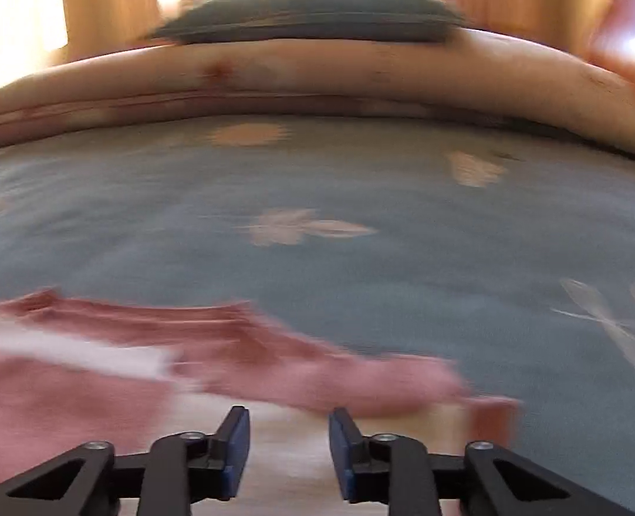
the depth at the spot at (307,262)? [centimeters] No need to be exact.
Somewhere near 35 centimeters.
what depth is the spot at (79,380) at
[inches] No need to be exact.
Somewhere near 8 inches.
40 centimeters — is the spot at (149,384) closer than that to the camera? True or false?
true
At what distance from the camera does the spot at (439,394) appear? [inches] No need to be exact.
Approximately 8 inches.
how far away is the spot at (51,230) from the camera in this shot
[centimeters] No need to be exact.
The spot at (51,230) sits about 44 centimeters away.
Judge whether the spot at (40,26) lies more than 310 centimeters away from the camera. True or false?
false
